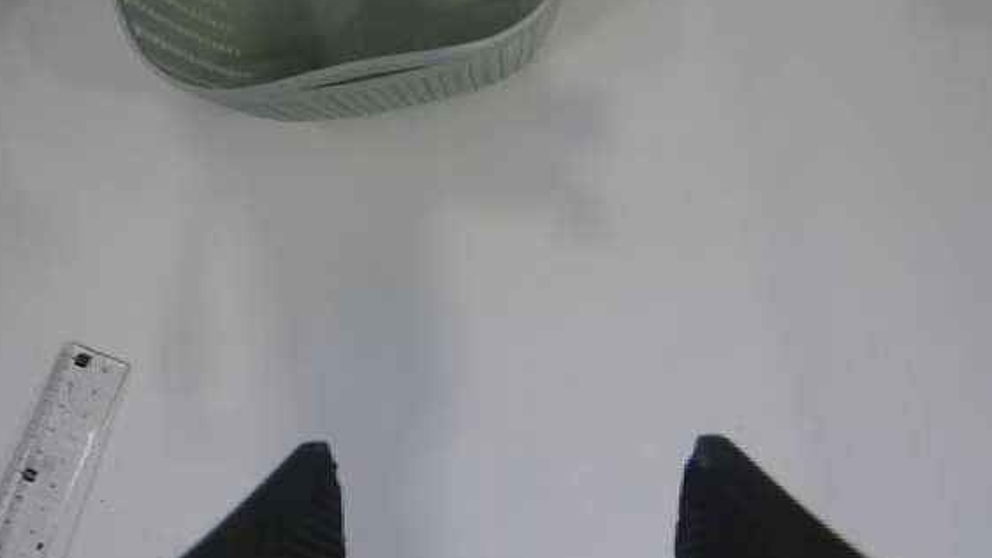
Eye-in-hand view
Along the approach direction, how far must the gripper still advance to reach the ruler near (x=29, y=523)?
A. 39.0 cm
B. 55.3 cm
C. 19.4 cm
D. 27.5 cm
C. 19.4 cm
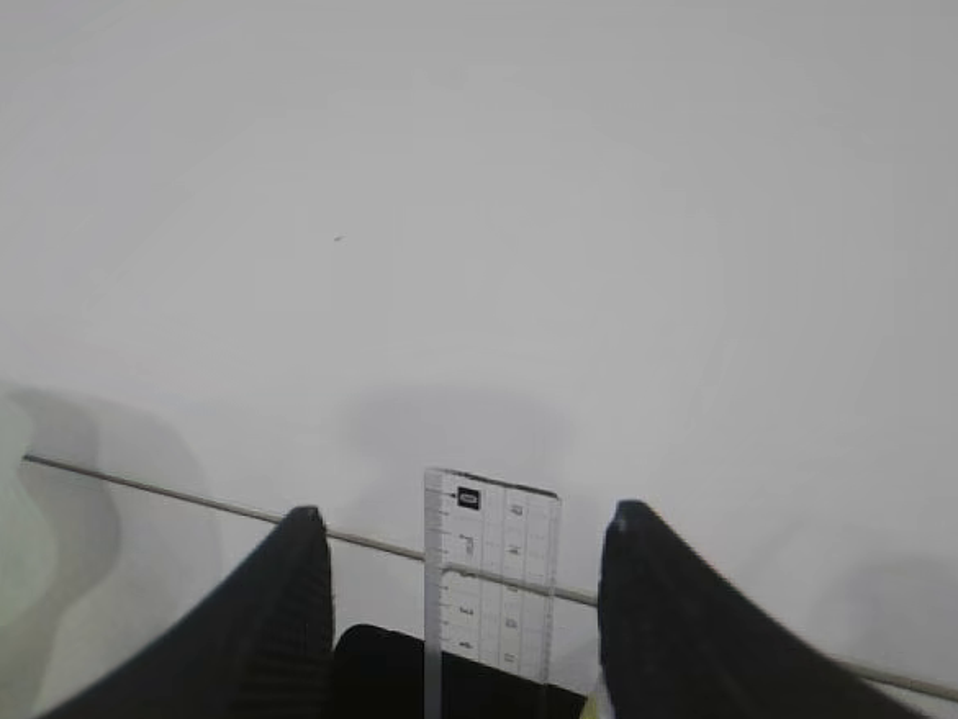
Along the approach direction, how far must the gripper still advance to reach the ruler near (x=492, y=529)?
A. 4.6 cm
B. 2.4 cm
A. 4.6 cm
